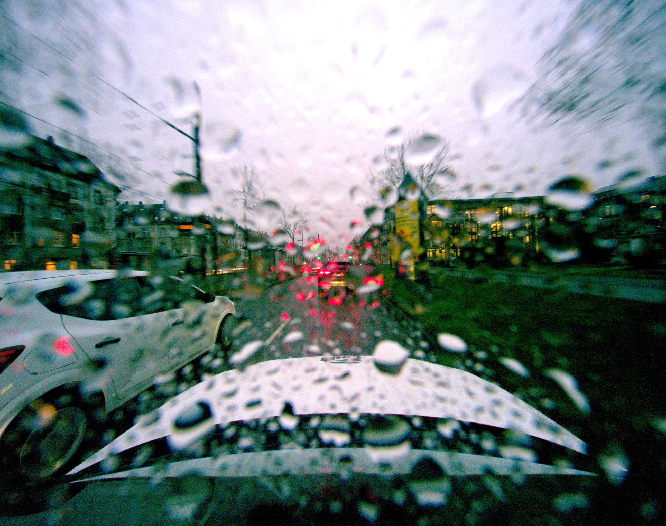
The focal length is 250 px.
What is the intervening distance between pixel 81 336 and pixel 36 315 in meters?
0.32

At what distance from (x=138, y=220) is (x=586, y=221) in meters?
75.6

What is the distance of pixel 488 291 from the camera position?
903 cm

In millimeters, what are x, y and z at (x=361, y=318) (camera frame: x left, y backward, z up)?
(-978, -10130, -2303)

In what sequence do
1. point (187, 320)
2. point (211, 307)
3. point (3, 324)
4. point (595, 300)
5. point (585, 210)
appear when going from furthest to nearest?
point (585, 210) > point (595, 300) > point (211, 307) > point (187, 320) > point (3, 324)

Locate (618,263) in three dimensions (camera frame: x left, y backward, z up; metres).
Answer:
(-18.97, -16.84, -0.14)

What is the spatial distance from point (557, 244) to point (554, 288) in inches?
753

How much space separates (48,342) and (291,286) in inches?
559

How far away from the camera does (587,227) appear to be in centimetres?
1773

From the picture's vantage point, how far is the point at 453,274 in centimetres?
1635

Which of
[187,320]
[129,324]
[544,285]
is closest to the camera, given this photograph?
[129,324]

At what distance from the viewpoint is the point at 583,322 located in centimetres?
457

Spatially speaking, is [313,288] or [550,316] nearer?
[550,316]

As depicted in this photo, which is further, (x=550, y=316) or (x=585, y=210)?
(x=585, y=210)

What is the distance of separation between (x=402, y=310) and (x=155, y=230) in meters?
67.0

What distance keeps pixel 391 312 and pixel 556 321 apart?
3660 mm

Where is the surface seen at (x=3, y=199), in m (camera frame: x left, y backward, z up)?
(5.97, -4.45, 1.09)

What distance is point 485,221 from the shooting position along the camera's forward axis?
2984 cm

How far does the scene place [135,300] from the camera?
252 centimetres

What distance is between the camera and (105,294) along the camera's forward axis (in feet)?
7.63

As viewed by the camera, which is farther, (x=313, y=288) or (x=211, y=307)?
(x=313, y=288)

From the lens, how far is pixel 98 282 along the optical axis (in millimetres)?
2356

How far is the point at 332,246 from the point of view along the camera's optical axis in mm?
10429
